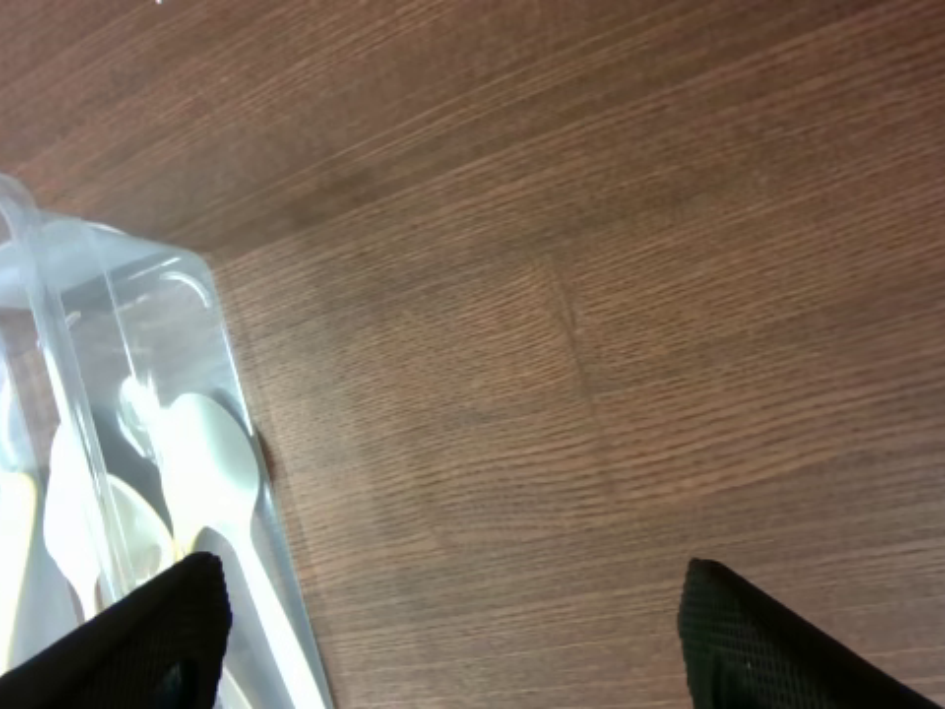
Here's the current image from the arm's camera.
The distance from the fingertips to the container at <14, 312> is 0.325 m.
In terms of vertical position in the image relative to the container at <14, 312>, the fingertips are further down.
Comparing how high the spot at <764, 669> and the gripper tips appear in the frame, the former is lower.
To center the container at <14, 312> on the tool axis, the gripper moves 0.226 m left and 0.044 m down.
